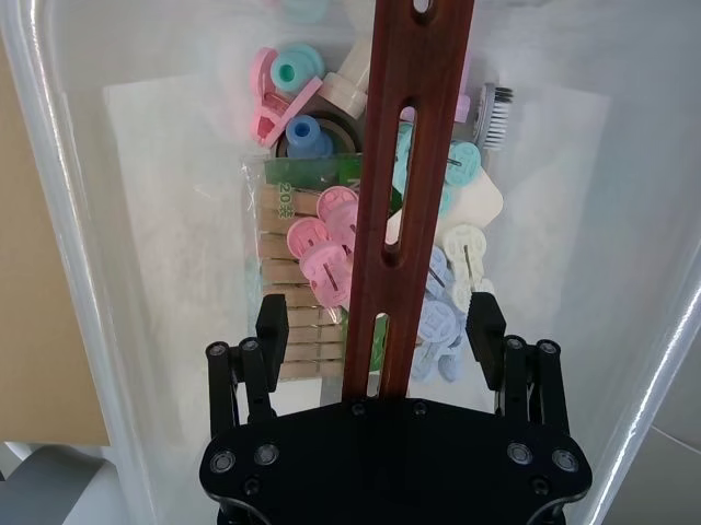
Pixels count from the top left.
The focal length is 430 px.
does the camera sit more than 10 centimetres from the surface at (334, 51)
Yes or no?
yes
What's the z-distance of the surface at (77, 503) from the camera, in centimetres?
47 centimetres
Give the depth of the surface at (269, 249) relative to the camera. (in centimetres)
27 centimetres
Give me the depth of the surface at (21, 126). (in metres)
0.30 metres
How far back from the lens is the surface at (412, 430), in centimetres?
12 centimetres
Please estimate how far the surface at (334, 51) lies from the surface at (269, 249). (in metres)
0.12 metres
